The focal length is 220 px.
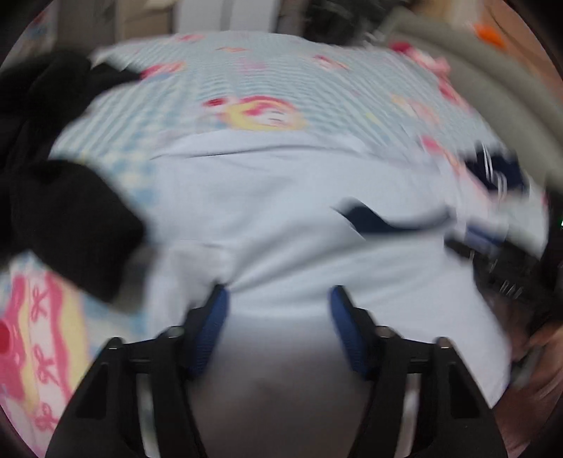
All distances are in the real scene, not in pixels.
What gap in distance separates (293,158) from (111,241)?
154mm

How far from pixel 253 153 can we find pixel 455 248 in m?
0.21

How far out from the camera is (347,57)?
693mm

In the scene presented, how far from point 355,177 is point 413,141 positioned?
256 mm

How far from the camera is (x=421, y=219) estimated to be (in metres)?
0.18

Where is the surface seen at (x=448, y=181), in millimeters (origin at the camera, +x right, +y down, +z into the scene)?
(281, -85, 262)

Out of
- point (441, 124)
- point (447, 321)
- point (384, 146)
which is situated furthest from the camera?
point (441, 124)

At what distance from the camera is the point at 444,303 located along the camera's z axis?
0.13m

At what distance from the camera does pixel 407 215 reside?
18.2cm

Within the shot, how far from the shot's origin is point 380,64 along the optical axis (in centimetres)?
64.5

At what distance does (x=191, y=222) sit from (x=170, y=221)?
0.01 metres

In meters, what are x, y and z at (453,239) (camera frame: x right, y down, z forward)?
(0.171, 0.005, 0.158)

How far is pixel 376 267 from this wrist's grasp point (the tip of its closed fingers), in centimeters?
7.1

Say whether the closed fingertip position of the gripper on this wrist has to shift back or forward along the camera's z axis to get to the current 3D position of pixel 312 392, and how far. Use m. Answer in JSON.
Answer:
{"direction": "back", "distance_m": 0.045}

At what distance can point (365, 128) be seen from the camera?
0.28 meters

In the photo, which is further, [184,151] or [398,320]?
[184,151]

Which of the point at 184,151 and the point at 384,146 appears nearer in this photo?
the point at 184,151

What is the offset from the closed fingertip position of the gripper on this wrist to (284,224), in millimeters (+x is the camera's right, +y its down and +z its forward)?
(5, -41, 11)

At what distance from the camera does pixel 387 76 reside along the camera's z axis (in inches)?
22.73

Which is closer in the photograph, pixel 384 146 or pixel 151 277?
pixel 151 277

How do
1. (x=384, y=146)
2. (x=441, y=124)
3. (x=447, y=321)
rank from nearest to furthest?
(x=447, y=321), (x=384, y=146), (x=441, y=124)

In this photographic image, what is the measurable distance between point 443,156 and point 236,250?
1.439 feet

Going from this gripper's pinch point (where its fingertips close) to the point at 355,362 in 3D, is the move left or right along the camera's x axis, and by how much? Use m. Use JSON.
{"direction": "right", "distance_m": 0.033}

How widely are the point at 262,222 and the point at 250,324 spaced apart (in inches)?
2.57

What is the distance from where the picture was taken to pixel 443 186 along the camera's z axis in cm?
24.6

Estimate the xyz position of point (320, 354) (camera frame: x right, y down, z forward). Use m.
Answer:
(0.023, 0.062, 0.099)

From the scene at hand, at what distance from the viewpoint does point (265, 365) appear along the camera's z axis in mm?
91
